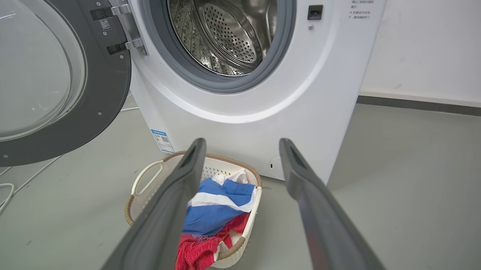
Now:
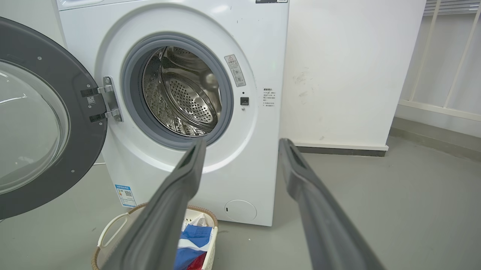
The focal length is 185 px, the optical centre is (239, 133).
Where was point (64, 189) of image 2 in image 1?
[94, 134]
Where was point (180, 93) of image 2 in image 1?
[217, 24]
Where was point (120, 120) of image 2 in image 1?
[145, 53]
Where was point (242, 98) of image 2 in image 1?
[311, 7]
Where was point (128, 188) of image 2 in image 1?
[164, 134]
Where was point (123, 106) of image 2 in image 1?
[146, 34]
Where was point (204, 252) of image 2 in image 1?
[244, 212]
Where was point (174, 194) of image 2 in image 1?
on the gripper
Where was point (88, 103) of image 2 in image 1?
[102, 29]
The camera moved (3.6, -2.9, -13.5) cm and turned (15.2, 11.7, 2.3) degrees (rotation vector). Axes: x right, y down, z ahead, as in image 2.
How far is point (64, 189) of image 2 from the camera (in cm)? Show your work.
Same point in image 1: (94, 134)
Lens distortion: too large to triangulate
Depth ≈ 50.4 cm
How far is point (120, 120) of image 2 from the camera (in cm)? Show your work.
Same point in image 1: (145, 53)
Lens distortion: small
Corrected for the turn = (145, 53) rotated by (-15.2, -11.7, -2.3) degrees = (99, 105)
Parallax in x = 99 - 120 = -21 px
Pixels from centre = 99 - 239 = -140 px
Depth = (focal length * move right - pixels from centre * move ahead) / parallax = (185 * 3.6 - (-140) * (-13.5)) / (-21) = (666 - 1890) / (-21) = -1224 / (-21) = 58.3 cm
